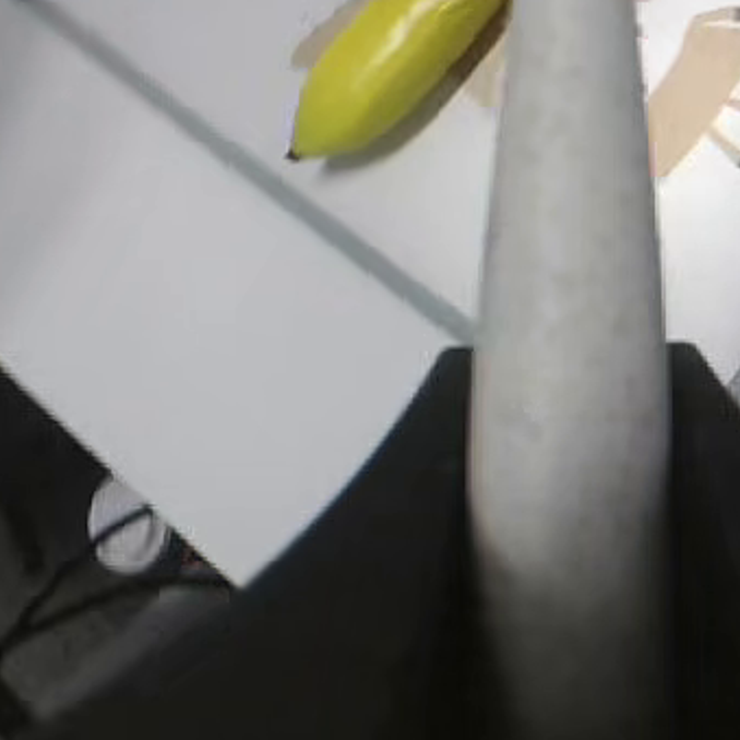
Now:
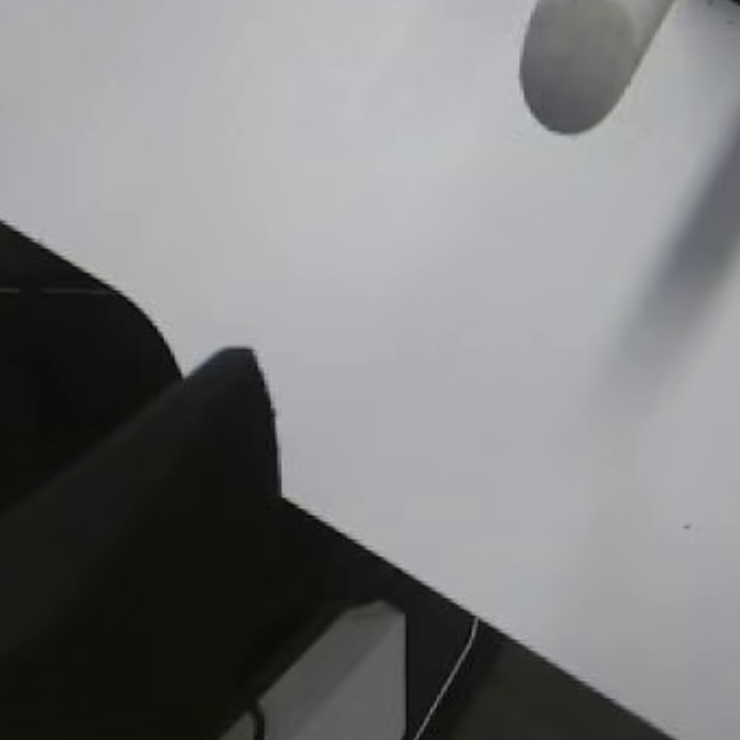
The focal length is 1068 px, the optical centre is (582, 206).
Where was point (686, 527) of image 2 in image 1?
out of view
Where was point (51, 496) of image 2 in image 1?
on the gripper
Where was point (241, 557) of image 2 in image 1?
on the gripper
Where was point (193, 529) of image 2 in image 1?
on the gripper
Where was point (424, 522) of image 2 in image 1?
out of view
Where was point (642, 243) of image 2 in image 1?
out of view
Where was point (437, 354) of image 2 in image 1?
out of view
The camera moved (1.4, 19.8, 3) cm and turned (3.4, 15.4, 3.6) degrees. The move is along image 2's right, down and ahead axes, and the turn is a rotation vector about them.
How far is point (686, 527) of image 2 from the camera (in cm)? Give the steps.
In image 1: out of view, so can't triangulate
Depth ≈ 29.1 cm
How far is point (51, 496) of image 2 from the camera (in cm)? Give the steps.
In image 1: it moves with the camera, so can't triangulate
Depth ≈ 8.7 cm
